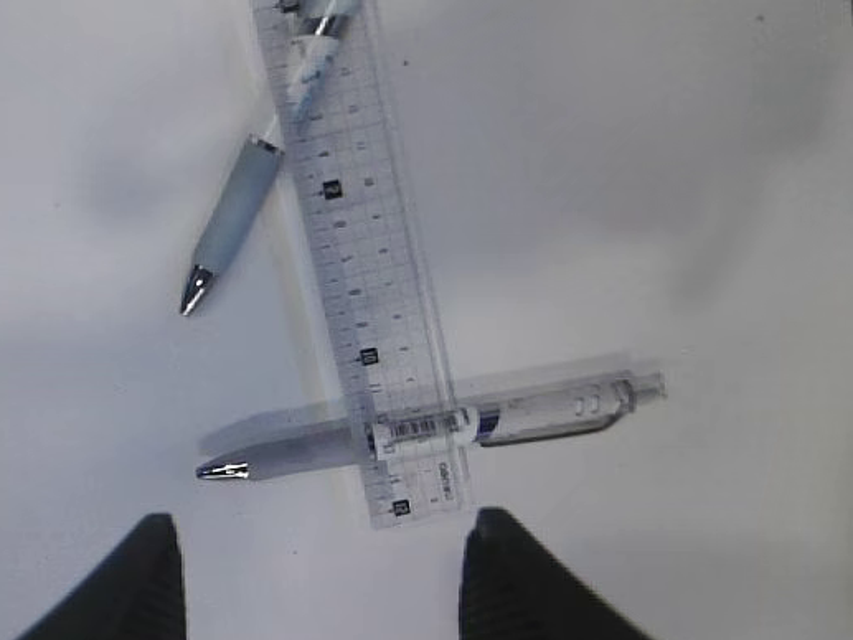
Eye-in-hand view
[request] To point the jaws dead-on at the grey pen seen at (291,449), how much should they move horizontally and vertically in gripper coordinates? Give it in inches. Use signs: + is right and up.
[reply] [-0.3, -2.1]
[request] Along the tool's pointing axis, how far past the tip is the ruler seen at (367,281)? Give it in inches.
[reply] 5.1
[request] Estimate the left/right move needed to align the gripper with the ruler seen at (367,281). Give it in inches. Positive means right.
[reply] 0.6
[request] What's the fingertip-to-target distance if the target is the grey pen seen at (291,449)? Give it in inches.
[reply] 5.1
